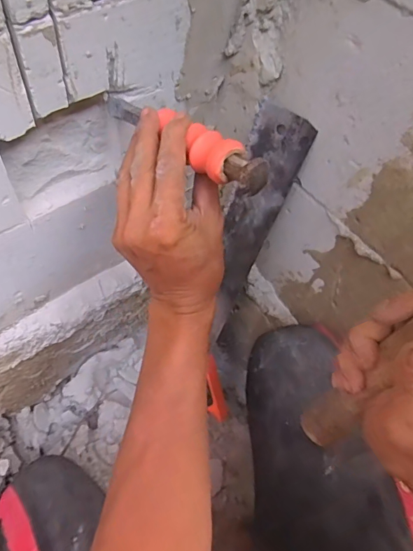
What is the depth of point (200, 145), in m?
0.33
